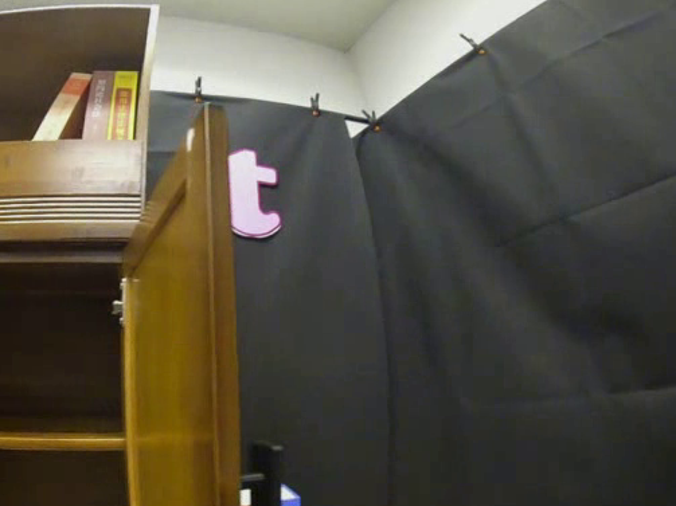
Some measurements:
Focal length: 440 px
From where the picture was taken, the spot at <376, 302> is about 111.7 cm away.
From where the picture was taken, the spot at <543, 258> is about 79.4 cm away.
Measured from the camera, the spot at <456, 125> is 106.0 cm away.
Given the spot at <324, 172> and the spot at <307, 499>, the farther one from the lens is the spot at <324, 172>.
The estimated depth of the spot at <441, 234> from the camera is 105.3 cm.
